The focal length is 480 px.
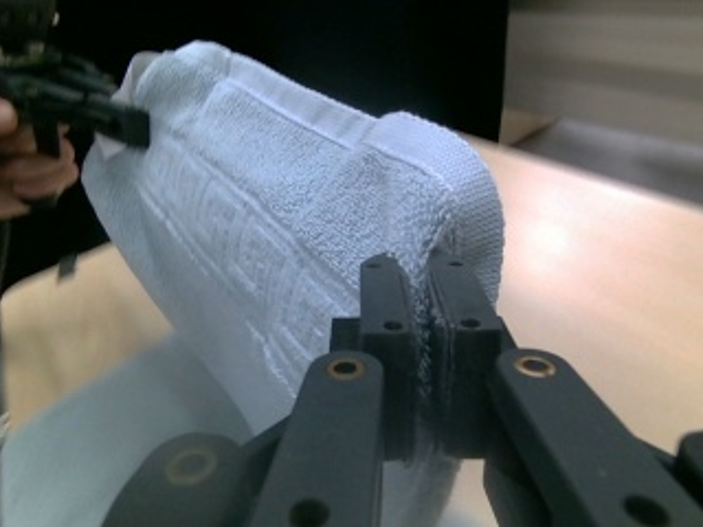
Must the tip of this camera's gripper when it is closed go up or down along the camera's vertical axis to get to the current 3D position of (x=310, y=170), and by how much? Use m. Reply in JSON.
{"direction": "up", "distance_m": 0.041}

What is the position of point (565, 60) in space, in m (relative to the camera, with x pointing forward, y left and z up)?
(1.598, -0.733, 0.695)

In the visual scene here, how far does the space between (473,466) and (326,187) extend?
21.5 centimetres

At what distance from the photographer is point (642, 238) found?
0.426 meters

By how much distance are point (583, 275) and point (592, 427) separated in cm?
38.5

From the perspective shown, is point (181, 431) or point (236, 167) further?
point (181, 431)

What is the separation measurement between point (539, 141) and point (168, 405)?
79.91 inches

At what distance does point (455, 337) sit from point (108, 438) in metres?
0.362

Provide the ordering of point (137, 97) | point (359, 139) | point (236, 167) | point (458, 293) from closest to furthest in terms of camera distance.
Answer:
point (458, 293) < point (359, 139) < point (236, 167) < point (137, 97)

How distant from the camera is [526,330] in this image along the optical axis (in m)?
0.367

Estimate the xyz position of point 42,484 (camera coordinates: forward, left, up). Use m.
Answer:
(0.337, 0.214, -0.153)

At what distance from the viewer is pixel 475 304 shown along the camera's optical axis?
8.5cm

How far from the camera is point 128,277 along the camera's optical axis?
21.05 inches

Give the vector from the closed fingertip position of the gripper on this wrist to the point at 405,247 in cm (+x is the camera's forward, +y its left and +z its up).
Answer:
(1.2, -0.1, 1.1)

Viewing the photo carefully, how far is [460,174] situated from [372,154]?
38 millimetres

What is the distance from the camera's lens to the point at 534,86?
1751mm

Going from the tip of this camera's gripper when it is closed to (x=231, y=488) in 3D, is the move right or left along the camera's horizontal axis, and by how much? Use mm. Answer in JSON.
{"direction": "left", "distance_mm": 26}

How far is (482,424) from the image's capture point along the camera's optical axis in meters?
0.081

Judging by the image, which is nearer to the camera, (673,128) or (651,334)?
(651,334)

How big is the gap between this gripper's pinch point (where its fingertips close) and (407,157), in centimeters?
4.5

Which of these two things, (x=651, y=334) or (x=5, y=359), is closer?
(x=651, y=334)

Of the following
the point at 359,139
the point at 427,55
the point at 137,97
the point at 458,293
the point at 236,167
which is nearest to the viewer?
the point at 458,293

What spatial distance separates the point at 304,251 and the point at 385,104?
111.7 centimetres

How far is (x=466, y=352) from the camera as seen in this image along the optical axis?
7.8cm

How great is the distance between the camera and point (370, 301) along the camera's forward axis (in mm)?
88

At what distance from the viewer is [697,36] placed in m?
1.238

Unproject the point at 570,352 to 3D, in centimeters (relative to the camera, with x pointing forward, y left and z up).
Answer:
(34.1, -15.9, -6.5)
